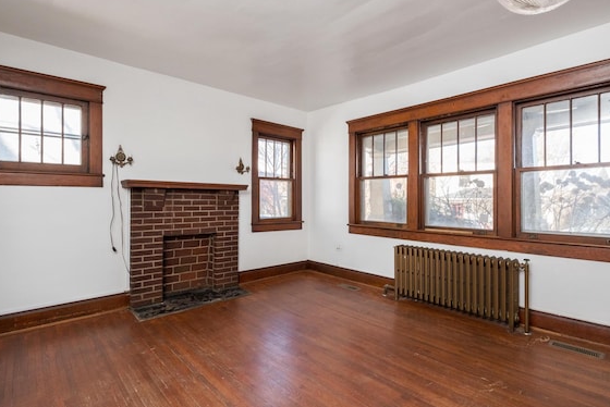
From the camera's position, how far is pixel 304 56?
352cm

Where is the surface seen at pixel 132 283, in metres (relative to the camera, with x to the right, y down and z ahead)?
(-2.07, 0.96, 3.87)

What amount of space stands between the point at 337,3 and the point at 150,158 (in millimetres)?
2899

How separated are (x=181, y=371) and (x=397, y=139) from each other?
3862mm

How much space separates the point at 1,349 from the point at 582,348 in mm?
5115

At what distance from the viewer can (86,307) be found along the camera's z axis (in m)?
3.61

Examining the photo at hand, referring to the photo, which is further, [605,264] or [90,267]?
[90,267]

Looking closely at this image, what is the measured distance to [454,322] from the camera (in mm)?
3388

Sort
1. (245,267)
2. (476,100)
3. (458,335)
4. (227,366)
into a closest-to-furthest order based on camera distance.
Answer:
(227,366) < (458,335) < (476,100) < (245,267)

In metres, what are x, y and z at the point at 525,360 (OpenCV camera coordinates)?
(1.84, 1.31, 2.56)

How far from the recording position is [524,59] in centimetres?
327

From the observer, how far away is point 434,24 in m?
2.82

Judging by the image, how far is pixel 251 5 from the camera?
261 cm

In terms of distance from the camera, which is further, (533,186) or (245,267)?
(245,267)

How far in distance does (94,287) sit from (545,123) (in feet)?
17.3

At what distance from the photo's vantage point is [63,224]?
3518 millimetres

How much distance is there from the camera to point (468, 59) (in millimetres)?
3529

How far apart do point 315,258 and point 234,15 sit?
407 centimetres

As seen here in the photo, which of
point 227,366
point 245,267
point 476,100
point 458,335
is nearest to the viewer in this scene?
point 227,366

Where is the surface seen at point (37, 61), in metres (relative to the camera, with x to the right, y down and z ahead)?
(-2.77, -1.48, 3.38)

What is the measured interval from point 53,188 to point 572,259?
5.34 metres

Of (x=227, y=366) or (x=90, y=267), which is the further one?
(x=90, y=267)

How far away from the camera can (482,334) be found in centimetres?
307
